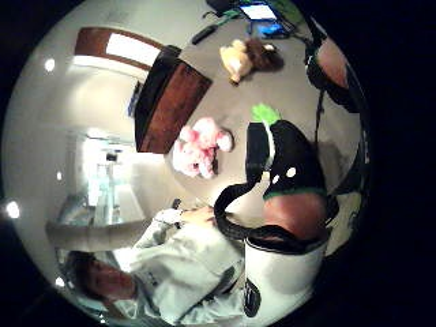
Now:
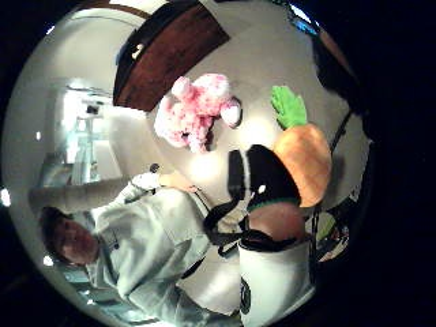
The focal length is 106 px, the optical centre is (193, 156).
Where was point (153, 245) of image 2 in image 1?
[193, 280]
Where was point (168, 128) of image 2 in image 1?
moved
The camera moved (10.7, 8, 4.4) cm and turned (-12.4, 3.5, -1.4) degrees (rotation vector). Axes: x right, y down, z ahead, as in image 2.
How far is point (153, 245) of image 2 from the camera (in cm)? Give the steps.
Same point in image 1: (193, 280)
Lens distortion: too large to triangulate
Estimated depth: about 27.8 cm
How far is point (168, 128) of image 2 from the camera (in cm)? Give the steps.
Same point in image 1: it moved, so can't triangulate
Estimated depth: about 17.4 cm
